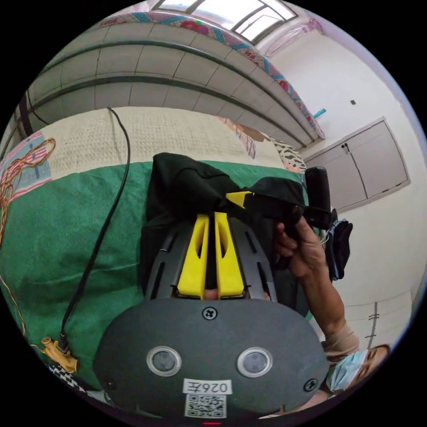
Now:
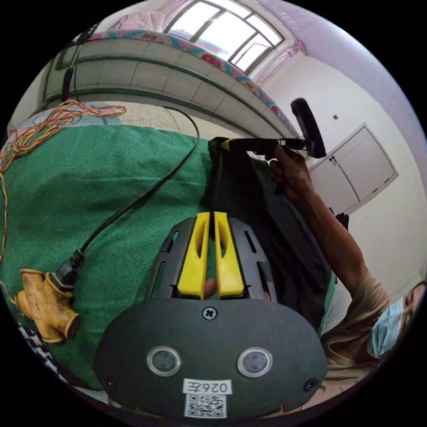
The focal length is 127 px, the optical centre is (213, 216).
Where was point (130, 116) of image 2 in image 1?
[58, 154]
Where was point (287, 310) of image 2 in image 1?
on the gripper
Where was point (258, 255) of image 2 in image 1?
on the gripper
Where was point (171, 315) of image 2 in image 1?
on the gripper
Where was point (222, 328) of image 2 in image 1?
on the gripper
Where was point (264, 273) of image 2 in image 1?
on the gripper
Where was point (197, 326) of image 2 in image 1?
on the gripper
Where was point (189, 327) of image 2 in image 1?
on the gripper
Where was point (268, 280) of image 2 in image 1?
on the gripper
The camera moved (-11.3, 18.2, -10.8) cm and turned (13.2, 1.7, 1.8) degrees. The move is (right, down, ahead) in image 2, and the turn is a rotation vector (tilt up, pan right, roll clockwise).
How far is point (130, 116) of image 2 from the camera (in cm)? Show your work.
Match in image 1: (58, 154)
Lens distortion: too large to triangulate
Depth ≈ 24.2 cm
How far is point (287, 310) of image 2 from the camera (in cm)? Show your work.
Match in image 1: it moves with the camera, so can't triangulate
Depth ≈ 4.5 cm
